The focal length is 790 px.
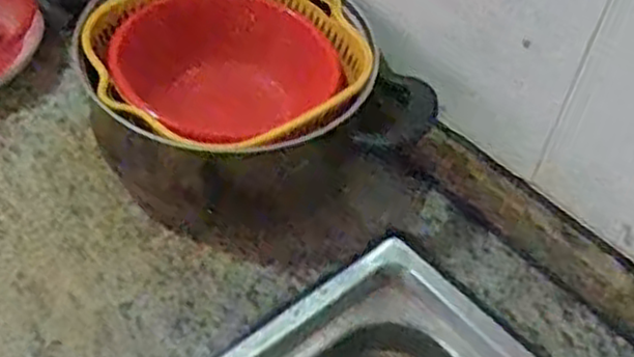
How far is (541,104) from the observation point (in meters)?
0.588

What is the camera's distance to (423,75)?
64.3cm

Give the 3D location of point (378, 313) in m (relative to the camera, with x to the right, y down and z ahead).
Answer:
(0.047, 0.104, 0.610)

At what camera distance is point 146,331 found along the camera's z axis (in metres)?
0.579

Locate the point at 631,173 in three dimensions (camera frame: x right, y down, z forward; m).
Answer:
(0.219, -0.003, 0.562)

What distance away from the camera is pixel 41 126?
71.4 cm

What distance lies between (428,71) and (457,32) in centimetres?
4.2

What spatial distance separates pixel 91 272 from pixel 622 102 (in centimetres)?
40.7

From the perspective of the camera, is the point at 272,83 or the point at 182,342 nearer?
the point at 182,342

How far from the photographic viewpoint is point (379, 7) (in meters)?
0.658

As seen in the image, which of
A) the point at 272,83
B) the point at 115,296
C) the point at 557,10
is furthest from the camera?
the point at 272,83

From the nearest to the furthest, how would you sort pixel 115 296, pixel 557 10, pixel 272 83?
pixel 557 10
pixel 115 296
pixel 272 83

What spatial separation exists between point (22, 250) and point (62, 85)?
7.34 inches

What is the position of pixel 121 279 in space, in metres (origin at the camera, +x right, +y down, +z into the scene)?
(-0.152, 0.079, 0.607)

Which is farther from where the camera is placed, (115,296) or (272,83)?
(272,83)

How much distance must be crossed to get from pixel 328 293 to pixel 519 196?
0.566 feet

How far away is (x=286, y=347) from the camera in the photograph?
581mm

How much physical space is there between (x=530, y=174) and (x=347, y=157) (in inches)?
5.68

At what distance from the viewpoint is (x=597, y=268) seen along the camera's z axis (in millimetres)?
615

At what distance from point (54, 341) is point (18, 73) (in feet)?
0.933

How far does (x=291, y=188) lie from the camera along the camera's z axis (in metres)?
0.636

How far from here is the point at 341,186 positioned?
0.653 m

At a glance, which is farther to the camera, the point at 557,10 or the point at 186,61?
the point at 186,61
